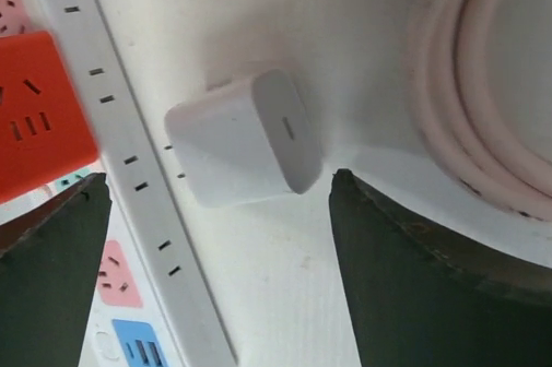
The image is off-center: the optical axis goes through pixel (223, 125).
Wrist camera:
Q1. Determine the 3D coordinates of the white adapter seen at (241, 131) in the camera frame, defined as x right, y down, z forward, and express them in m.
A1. (0.005, 0.004, 0.153)

